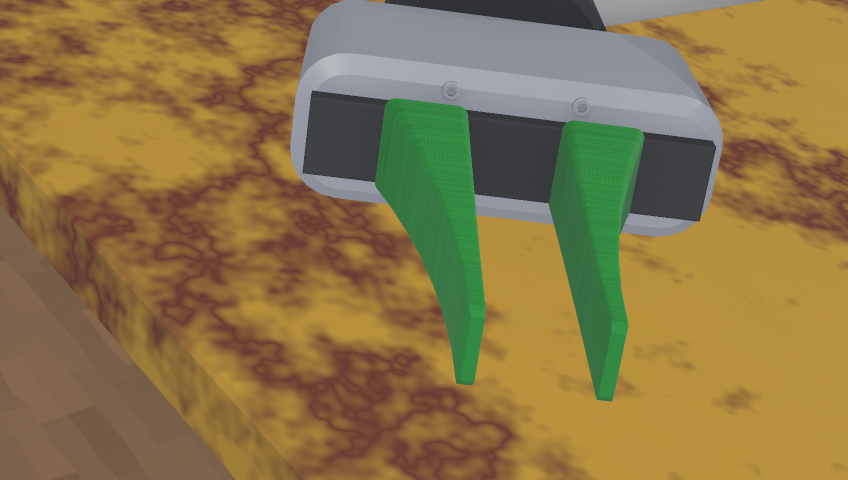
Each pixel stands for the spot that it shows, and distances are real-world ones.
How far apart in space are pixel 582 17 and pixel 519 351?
5.74 inches

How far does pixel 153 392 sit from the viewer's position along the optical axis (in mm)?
1803

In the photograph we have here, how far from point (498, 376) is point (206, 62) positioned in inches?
9.44

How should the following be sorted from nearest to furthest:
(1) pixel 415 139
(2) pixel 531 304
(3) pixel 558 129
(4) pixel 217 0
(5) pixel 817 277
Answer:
(1) pixel 415 139
(3) pixel 558 129
(2) pixel 531 304
(5) pixel 817 277
(4) pixel 217 0

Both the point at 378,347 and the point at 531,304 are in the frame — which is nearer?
the point at 378,347

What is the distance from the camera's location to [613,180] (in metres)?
0.356

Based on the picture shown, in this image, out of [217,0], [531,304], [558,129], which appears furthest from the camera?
[217,0]

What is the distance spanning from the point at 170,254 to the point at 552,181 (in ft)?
0.664

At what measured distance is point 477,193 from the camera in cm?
39.4

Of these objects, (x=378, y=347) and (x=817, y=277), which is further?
(x=817, y=277)

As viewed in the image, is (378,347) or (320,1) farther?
(320,1)

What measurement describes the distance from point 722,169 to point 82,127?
0.970 feet

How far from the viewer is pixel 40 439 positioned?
169.1cm

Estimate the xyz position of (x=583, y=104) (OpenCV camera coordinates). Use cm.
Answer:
(4.1, -3.5, 39.1)

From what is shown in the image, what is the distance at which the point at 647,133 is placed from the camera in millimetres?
393

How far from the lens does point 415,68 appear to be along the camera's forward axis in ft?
1.280

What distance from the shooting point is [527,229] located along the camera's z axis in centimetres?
62.3

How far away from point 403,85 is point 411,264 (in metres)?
0.198

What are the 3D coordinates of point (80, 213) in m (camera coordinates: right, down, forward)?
(-0.127, -0.010, 0.561)

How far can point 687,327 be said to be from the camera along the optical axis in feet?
1.921

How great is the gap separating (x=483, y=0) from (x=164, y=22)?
307 mm

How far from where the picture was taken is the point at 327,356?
51.9cm

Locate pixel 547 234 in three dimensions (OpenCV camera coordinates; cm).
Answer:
(5.1, -0.2, 62.3)
